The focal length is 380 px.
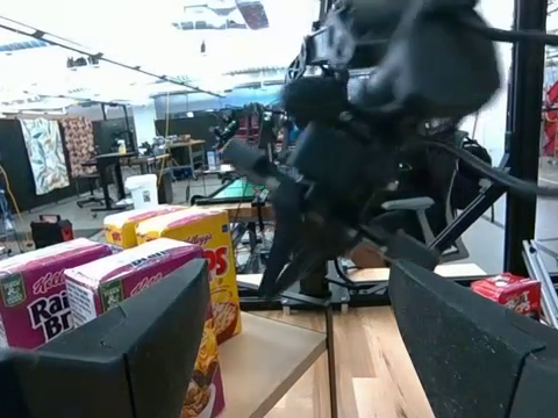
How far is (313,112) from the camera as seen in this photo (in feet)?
0.893

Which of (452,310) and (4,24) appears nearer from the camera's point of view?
(452,310)

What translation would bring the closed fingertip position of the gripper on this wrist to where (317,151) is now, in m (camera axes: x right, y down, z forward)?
(0.020, -0.060, 0.156)

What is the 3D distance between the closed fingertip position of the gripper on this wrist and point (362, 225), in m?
0.185

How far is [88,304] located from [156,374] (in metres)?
0.149

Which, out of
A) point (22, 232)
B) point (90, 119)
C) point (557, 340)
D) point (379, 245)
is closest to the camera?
point (557, 340)

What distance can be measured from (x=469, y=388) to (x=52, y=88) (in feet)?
18.632

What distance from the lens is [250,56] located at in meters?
4.899

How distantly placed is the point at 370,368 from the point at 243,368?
28.5cm

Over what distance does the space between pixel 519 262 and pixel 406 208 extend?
143.2cm

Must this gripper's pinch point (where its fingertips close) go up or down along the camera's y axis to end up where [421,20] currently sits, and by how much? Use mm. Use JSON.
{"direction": "up", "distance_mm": 130}

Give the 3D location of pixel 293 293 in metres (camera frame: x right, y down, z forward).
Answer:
(0.028, 0.164, 0.732)

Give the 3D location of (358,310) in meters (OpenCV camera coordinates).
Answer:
(0.145, 0.186, 0.692)

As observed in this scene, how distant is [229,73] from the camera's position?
16.194 ft

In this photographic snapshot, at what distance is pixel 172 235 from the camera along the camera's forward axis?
30.4 cm

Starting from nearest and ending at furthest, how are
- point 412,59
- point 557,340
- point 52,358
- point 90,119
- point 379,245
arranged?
point 52,358 → point 557,340 → point 412,59 → point 379,245 → point 90,119

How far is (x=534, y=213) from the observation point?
65.7 centimetres

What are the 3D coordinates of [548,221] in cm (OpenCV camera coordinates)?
(252.4, 11.5, 356.7)

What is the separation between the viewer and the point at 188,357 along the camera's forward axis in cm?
8.7

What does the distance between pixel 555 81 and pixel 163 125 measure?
456.1 centimetres

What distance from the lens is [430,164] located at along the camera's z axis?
6.568 feet

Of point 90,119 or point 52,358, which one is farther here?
point 90,119

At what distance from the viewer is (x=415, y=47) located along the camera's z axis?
0.723ft

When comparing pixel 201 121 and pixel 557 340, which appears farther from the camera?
pixel 201 121

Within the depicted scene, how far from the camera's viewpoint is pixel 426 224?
6.881 feet

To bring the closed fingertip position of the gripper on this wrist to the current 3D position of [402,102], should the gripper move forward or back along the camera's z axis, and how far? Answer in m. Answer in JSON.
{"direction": "forward", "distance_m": 0.125}

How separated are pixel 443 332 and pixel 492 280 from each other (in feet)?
1.636
